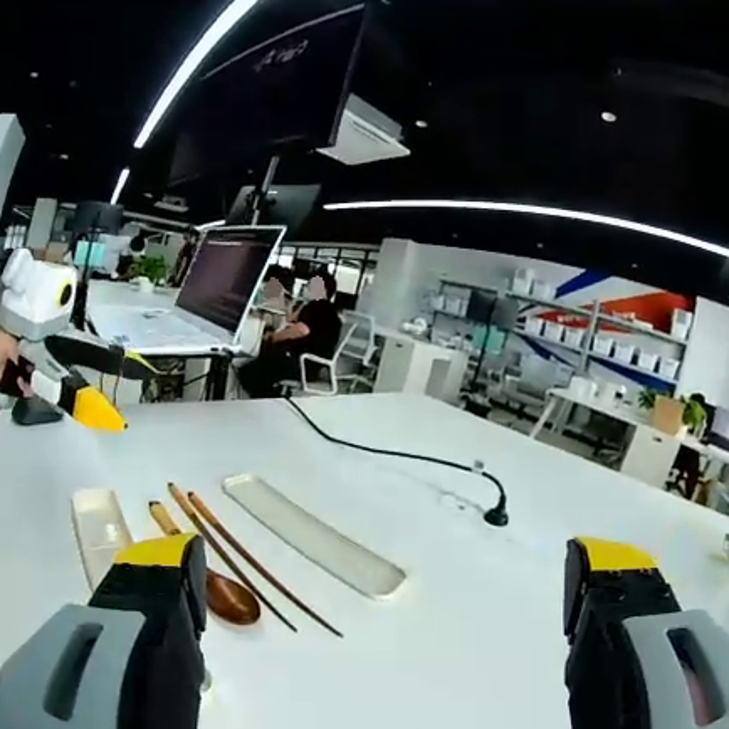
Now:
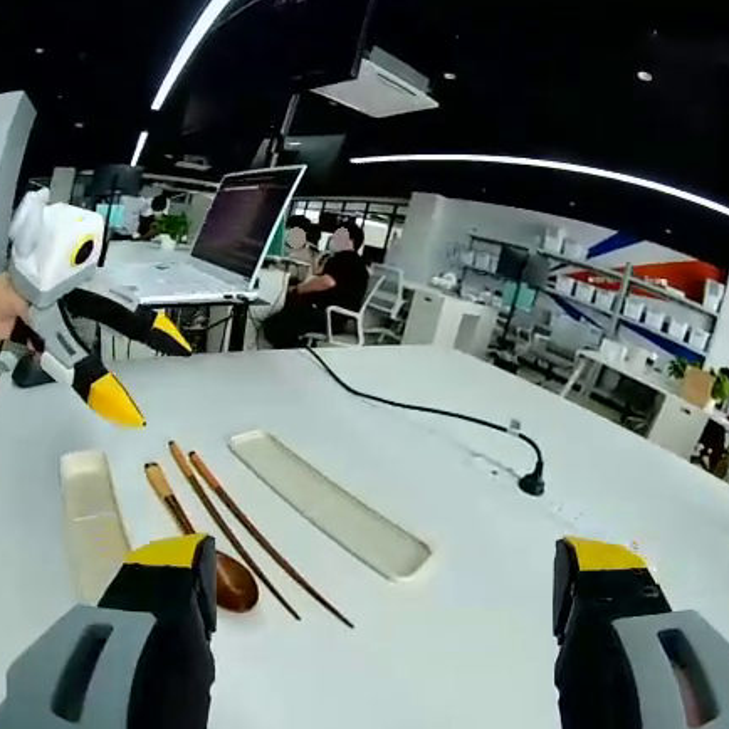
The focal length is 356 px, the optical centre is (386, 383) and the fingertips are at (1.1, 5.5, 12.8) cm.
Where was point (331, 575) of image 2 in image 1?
[319, 595]
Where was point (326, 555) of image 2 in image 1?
[314, 579]
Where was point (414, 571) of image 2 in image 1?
[391, 592]
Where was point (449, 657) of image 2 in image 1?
[427, 662]
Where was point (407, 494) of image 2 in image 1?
[382, 528]
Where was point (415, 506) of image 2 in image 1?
[391, 536]
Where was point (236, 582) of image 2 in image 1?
[240, 600]
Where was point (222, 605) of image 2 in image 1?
[223, 615]
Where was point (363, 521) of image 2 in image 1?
[345, 550]
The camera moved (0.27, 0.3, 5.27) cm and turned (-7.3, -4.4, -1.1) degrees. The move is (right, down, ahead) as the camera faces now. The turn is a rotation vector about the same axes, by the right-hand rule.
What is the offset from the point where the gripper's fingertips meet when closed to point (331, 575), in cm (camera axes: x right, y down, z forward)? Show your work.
In image 1: (319, 595)
Lens distortion: too large to triangulate
Depth ≈ 24.1 cm
Right of the camera ≈ -4.2 cm
Down from the camera ≈ 14.6 cm
Offset = (right, down, depth) - fingertips = (-4.2, 14.6, 24.1) - (1.1, 5.5, 12.8) = (-5.3, 9.1, 11.3) cm
Between the fingers? no
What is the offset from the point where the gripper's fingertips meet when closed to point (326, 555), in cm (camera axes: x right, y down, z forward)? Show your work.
In image 1: (314, 579)
Lens distortion: too large to triangulate
Depth ≈ 25.9 cm
Right of the camera ≈ -4.8 cm
Down from the camera ≈ 13.8 cm
Offset = (right, down, depth) - fingertips = (-4.8, 13.8, 25.9) - (1.1, 5.5, 12.8) = (-5.9, 8.3, 13.1) cm
Between the fingers? no
